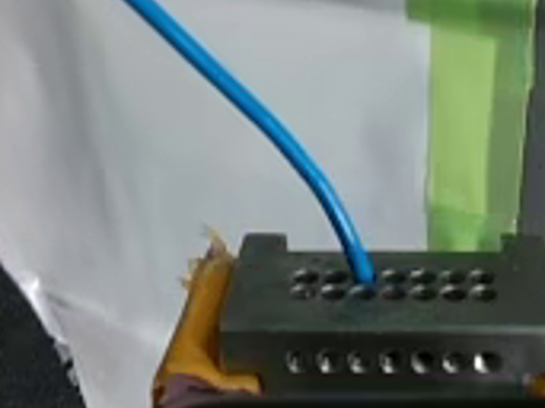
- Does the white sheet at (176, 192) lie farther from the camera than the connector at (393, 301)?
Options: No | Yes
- Yes
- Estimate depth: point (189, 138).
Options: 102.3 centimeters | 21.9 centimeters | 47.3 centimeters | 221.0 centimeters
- 47.3 centimeters
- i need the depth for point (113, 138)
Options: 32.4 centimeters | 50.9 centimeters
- 50.9 centimeters
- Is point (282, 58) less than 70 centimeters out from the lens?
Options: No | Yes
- Yes
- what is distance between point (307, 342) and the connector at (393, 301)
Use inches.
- 0.5 inches
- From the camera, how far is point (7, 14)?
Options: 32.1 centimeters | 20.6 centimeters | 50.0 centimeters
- 50.0 centimeters
